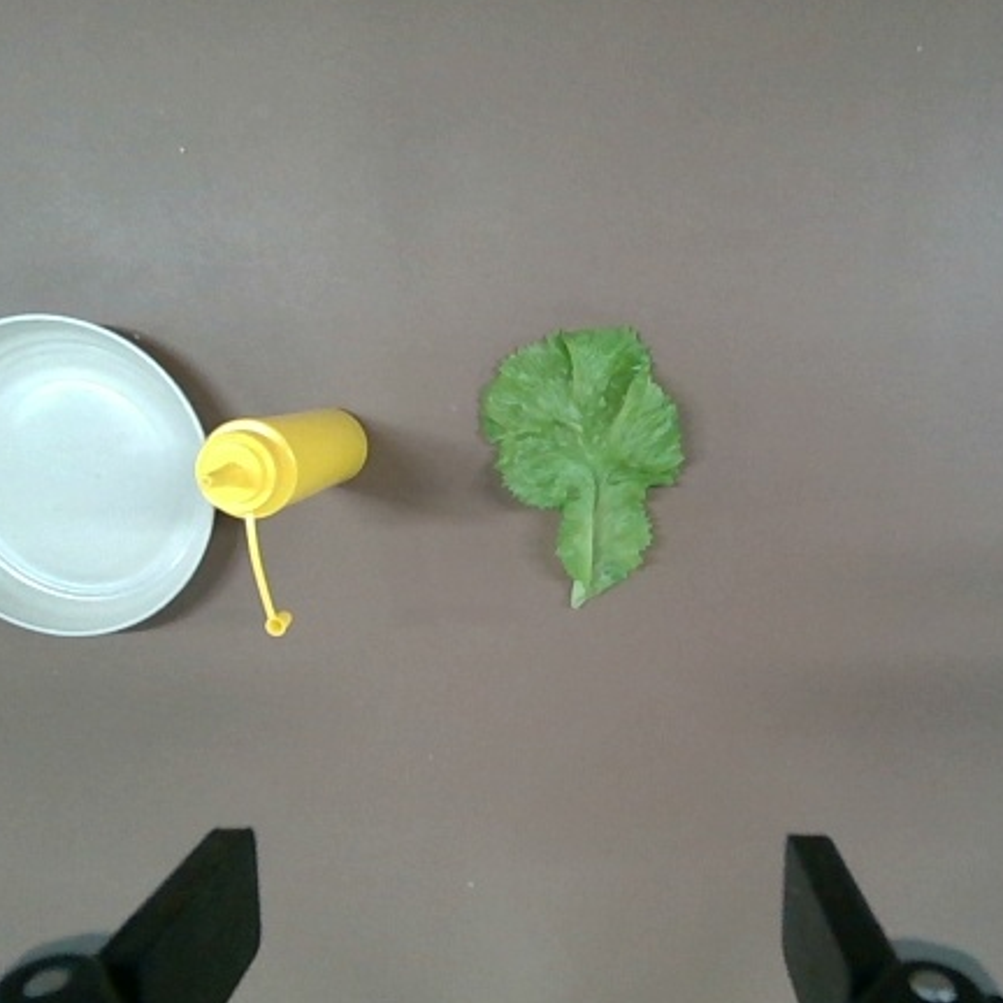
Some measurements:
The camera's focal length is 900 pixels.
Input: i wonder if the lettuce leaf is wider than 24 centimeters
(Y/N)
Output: N.
